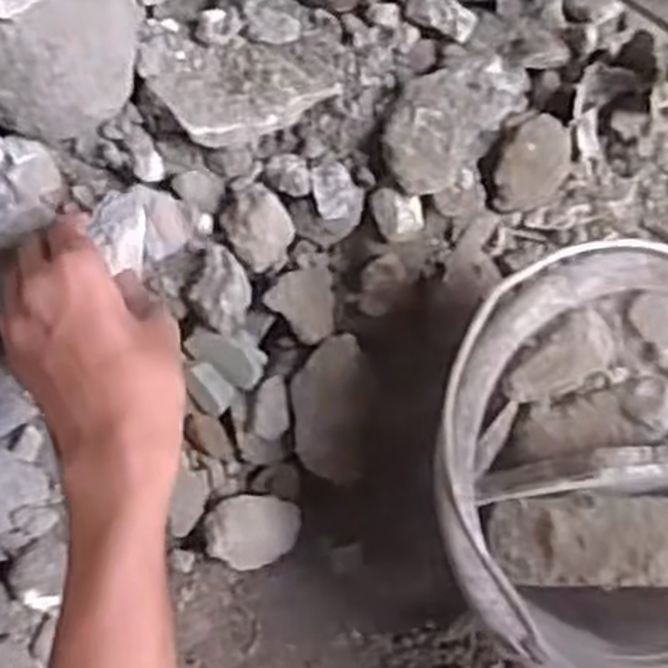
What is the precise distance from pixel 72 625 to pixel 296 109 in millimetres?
330

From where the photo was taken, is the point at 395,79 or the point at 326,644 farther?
the point at 326,644

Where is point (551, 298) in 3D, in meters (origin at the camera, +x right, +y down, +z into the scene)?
(0.113, -0.018, 0.518)

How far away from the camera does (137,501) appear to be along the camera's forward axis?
40.5 centimetres

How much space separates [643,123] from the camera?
2.117ft

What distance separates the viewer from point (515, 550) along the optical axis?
1.883ft

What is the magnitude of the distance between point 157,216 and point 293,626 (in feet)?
0.959

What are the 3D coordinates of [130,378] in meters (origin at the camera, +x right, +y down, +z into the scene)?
(-0.089, 0.020, 0.421)

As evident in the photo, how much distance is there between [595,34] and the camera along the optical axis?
63.7cm

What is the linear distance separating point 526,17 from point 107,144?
269 millimetres

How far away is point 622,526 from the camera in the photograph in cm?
55.3

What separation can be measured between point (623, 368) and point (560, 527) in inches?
3.89

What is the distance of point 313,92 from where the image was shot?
0.589 m

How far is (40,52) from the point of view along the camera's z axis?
0.516 metres

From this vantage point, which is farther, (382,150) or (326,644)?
(326,644)

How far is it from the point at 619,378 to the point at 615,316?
43 millimetres

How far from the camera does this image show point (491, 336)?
50.8cm

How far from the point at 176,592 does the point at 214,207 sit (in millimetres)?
253

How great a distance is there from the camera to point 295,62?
0.587 meters

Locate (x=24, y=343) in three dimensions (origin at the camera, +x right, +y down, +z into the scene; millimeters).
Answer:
(-142, 4, 441)

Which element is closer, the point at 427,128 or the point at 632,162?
the point at 427,128
